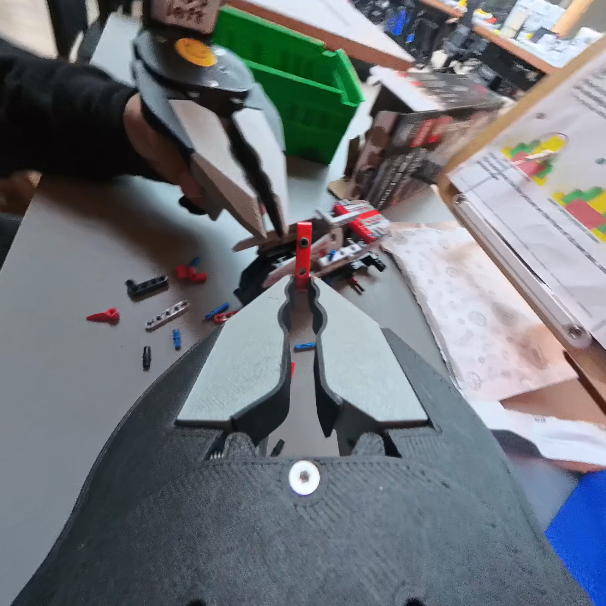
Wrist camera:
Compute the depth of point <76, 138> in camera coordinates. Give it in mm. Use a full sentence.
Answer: Seen from the camera, point <76, 138> lies at a depth of 234 mm.
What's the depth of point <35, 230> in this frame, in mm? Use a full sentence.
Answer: From where the picture was taken, point <35, 230> is about 231 mm away.
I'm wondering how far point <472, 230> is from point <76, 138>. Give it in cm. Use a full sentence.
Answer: The distance from point <76, 138> to point <472, 230> is 43.9 cm.
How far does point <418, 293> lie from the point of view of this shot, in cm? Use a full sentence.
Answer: The camera sees point <418, 293> at a depth of 31.1 cm.
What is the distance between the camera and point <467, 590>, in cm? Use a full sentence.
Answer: The depth of point <467, 590> is 3.8 cm.
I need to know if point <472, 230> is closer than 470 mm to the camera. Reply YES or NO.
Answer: YES.
